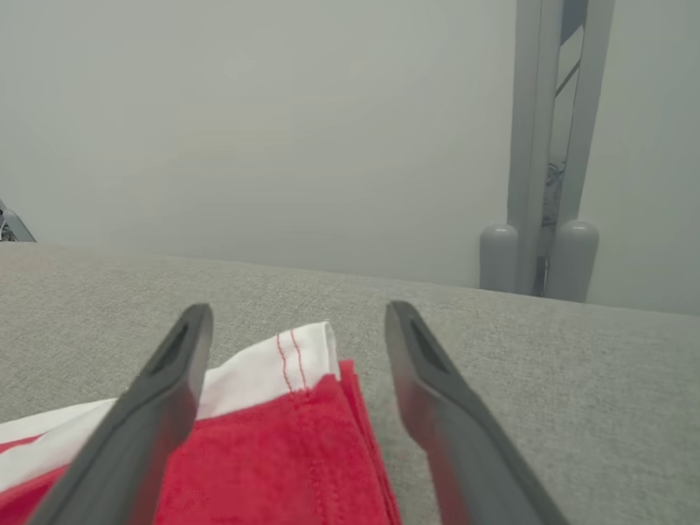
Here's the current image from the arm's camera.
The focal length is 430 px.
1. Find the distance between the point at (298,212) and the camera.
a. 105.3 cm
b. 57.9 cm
b
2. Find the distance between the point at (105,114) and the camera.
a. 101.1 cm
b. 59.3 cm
b
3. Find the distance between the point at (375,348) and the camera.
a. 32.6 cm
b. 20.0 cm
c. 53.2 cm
b
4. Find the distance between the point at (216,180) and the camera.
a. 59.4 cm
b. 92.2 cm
a
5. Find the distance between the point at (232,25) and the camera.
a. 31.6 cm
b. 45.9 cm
b
